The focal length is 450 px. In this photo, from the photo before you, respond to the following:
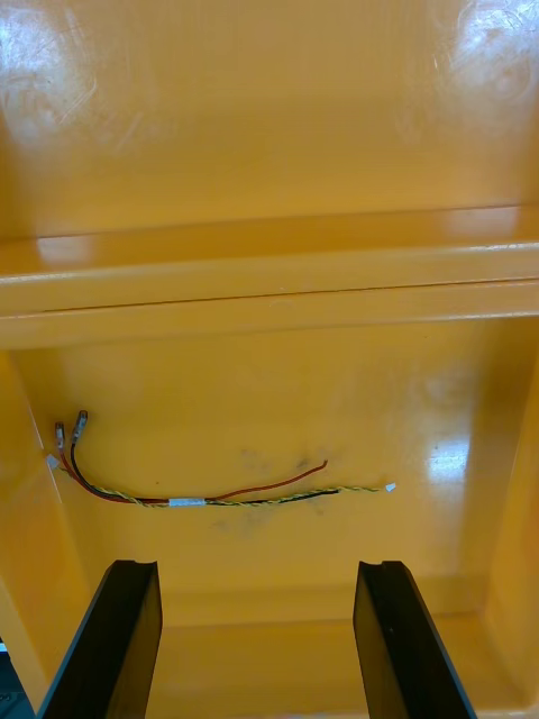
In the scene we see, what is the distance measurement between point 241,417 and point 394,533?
0.466ft

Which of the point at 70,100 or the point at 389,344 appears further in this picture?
the point at 389,344

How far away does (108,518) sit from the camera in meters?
0.298

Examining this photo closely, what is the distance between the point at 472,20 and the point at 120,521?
13.14 inches

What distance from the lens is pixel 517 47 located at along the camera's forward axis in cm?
19.1

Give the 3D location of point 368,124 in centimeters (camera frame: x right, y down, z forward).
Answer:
(5.0, -10.8, 20.2)

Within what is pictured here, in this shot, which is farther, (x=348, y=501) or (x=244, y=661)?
(x=244, y=661)

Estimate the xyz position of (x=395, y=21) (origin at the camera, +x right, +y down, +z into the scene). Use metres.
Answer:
(0.058, -0.143, 0.186)

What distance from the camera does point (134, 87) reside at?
19.4cm

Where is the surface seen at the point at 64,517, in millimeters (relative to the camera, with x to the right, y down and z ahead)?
(-131, 106, 296)

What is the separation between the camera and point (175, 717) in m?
0.296

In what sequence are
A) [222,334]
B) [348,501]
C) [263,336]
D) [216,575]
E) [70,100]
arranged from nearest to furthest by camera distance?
[222,334]
[70,100]
[263,336]
[348,501]
[216,575]

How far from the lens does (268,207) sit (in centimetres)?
21.6

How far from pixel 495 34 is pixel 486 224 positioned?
79mm

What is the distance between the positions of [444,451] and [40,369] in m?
0.249

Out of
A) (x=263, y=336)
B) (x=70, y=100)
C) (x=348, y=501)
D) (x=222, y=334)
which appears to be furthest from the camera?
(x=348, y=501)

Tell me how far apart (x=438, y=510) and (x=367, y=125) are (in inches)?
9.59

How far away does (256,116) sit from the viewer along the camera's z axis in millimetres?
200

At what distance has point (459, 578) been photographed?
329 millimetres

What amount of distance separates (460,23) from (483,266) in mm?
110

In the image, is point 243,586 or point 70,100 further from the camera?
point 243,586

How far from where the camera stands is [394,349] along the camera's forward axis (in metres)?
0.251

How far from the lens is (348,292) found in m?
0.169
